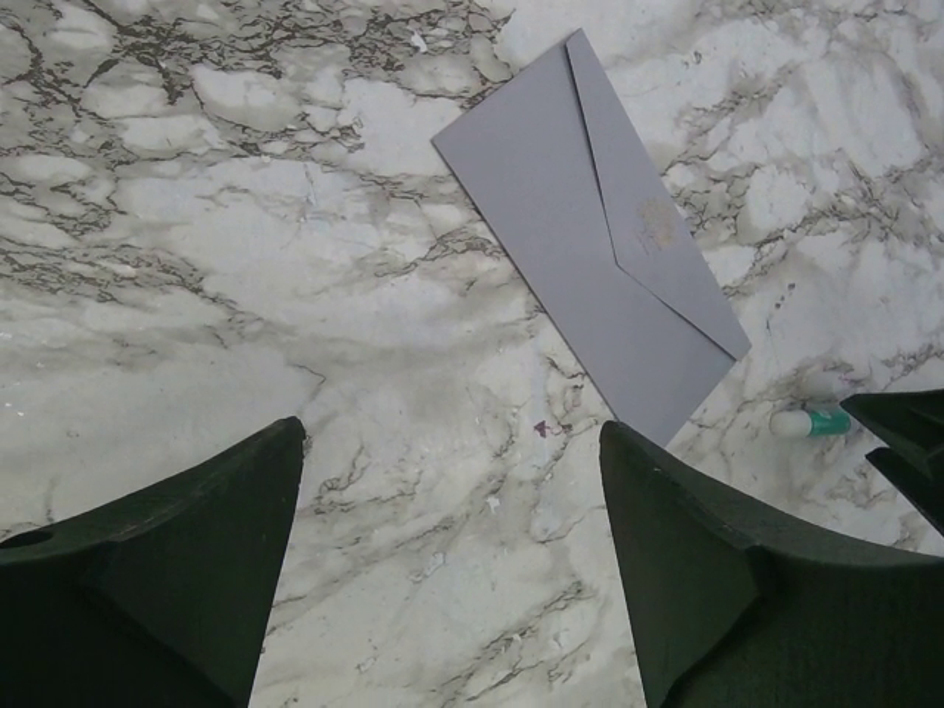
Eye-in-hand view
Q: Quick sanity check: is the envelope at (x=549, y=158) closer than 20 in to the end effector tips? Yes or no?
A: yes
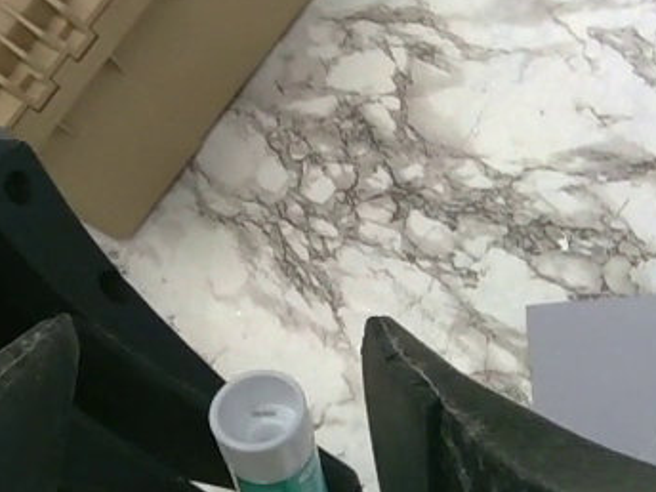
Q: Quick sanity check: is the envelope closer than 20 in to the end effector tips? Yes or no?
A: yes
